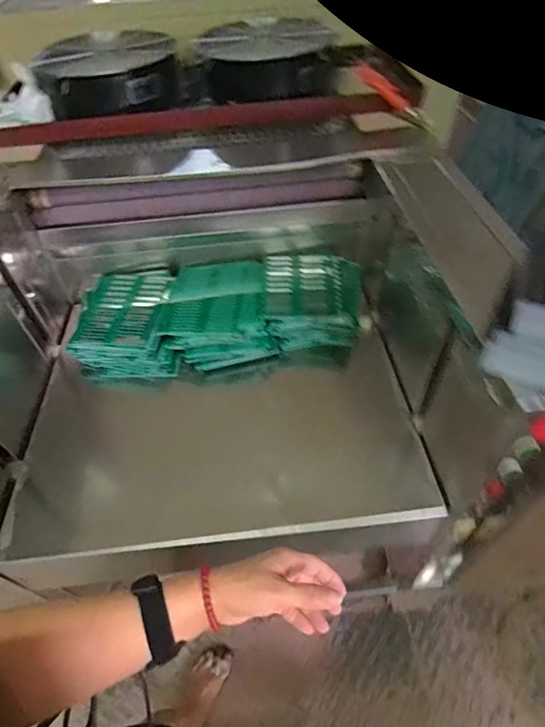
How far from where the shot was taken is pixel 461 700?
1.036 m

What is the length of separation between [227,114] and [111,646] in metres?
1.049

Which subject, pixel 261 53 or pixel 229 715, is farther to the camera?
pixel 229 715

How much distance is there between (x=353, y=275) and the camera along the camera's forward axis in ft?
3.028

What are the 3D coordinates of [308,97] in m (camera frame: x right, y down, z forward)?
(0.084, -0.611, 0.981)

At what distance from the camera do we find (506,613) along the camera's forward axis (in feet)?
3.711

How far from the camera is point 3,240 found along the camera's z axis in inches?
30.96

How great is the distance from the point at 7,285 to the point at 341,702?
1.207m

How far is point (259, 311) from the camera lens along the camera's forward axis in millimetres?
862

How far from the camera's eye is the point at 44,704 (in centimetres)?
31.9

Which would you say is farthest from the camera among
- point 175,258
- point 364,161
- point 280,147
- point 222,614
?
point 280,147

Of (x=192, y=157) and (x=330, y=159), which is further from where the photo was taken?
(x=192, y=157)

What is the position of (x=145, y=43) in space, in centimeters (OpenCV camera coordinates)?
(-28.9, -72.8, 96.9)

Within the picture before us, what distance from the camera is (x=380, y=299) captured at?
906 millimetres

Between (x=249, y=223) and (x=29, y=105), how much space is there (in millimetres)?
544

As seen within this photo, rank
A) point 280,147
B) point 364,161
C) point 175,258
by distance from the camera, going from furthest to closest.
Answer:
point 280,147 → point 175,258 → point 364,161

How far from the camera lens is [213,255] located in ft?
3.294

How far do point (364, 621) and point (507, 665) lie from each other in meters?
0.360

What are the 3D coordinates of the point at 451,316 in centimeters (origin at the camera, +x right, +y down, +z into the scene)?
(23.8, -6.3, 56.7)

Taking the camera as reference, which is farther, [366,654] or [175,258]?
[366,654]

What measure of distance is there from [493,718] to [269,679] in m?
0.539

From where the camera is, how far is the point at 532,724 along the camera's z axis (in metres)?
1.000

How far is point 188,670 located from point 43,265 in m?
1.057
